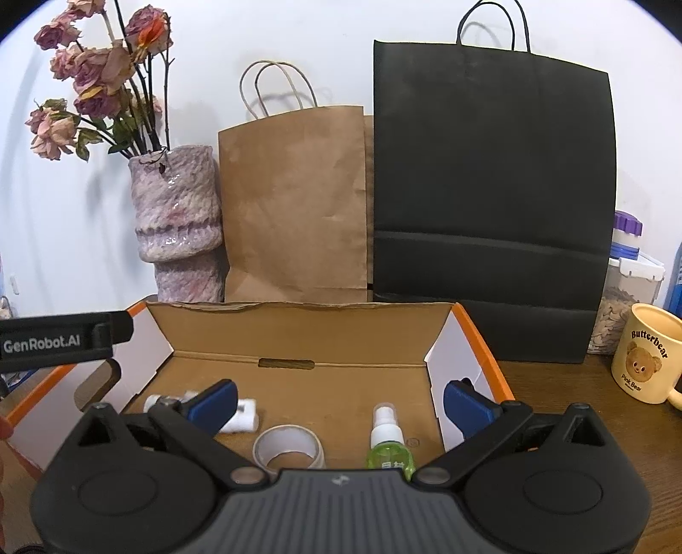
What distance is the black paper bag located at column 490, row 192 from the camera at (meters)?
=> 0.255 m
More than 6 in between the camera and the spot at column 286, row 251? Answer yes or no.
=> yes
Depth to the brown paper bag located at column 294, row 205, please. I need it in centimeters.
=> 35.2 cm
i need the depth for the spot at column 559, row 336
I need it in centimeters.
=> 28.0 cm
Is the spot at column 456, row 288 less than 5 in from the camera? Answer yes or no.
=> no
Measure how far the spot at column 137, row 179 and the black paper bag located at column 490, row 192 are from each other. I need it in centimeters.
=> 41.0 cm
